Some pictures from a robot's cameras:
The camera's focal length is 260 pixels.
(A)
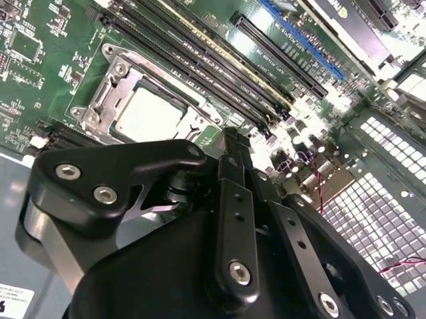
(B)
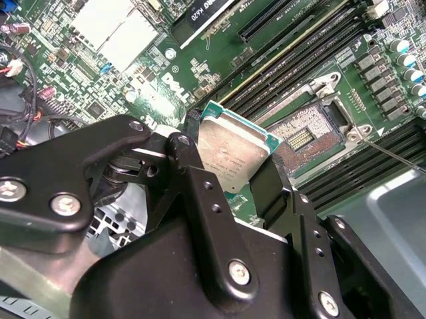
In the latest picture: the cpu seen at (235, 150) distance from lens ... 0.150 m
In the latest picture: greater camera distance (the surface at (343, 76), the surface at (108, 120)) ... the surface at (343, 76)
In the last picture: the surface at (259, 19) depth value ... 0.172 m
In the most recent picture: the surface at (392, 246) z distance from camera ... 0.206 m
